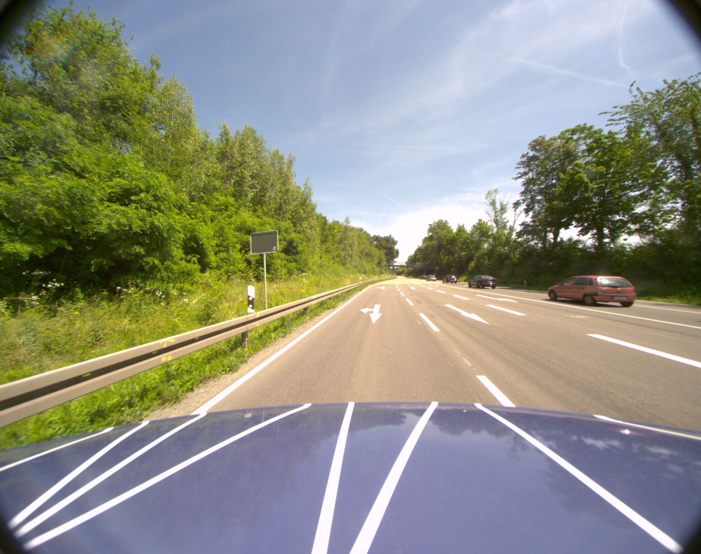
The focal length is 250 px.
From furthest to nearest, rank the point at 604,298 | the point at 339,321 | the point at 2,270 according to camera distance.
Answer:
the point at 604,298
the point at 339,321
the point at 2,270

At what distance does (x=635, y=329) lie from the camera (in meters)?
7.08

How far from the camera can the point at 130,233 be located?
562cm

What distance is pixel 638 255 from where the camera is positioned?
21374mm

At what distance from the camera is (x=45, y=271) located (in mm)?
6279

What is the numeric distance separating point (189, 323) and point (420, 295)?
51.7ft

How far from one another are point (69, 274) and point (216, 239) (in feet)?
20.6

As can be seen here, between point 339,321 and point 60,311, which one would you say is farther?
point 339,321

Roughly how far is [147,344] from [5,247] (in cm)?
286

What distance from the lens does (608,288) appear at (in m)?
10.8

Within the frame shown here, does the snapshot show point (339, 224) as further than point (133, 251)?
Yes

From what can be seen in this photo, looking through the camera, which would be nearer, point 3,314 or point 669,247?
point 3,314

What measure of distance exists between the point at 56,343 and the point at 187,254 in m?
6.18

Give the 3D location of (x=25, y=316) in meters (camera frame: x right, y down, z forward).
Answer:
(-6.46, 0.73, 4.87)

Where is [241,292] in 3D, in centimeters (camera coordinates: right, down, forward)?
(-497, 55, 1105)

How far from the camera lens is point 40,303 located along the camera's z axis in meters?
4.98

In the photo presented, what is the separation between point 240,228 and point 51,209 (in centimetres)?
882

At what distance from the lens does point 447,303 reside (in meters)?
13.8

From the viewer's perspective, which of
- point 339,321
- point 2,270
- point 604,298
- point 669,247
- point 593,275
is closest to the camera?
point 2,270

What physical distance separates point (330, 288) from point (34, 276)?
18.9m

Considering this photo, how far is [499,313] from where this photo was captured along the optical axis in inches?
407

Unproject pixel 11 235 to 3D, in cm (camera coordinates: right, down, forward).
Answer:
(-645, -83, 466)

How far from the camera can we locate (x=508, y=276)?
39.3m
